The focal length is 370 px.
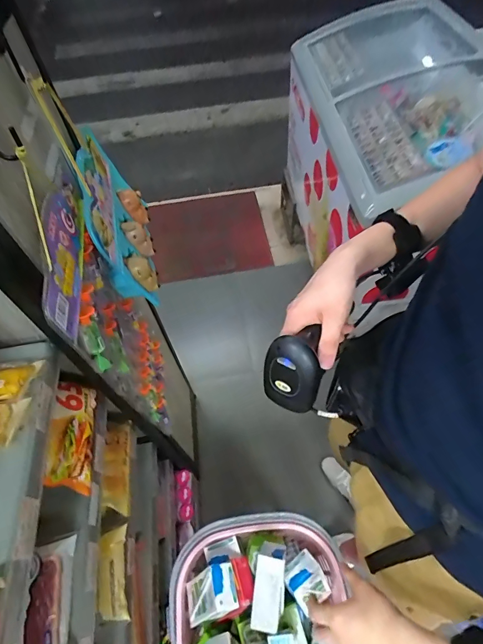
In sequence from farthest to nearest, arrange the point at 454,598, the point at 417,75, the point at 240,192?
the point at 240,192 → the point at 417,75 → the point at 454,598

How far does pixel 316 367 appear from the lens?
418 millimetres

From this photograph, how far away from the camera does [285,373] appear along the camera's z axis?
1.389 ft

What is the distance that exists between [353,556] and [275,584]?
697 millimetres

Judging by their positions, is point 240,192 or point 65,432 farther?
point 240,192

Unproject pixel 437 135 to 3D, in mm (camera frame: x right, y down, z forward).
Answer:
(759, -720, 1414)

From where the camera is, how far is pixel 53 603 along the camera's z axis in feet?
1.481

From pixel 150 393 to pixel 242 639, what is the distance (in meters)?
0.443

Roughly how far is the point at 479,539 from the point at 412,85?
1740mm

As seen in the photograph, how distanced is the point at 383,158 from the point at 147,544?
123.9 centimetres

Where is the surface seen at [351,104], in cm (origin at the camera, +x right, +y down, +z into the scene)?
(40.9, -80.8, 135.6)

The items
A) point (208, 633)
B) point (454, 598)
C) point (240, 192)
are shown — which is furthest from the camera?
point (240, 192)

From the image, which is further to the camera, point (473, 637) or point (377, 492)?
point (377, 492)

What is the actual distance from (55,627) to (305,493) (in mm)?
1515

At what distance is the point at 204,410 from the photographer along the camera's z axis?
1.675 m

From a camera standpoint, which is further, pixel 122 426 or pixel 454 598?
pixel 122 426

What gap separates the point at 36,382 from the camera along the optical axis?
0.439 m

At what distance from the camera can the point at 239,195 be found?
8.558 feet

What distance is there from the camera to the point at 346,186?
1352mm

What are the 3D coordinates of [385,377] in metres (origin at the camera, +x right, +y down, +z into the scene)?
(0.180, 0.070, 0.458)

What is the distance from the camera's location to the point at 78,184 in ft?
1.704

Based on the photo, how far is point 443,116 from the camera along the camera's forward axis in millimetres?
1406

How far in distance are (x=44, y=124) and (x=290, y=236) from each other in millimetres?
1963
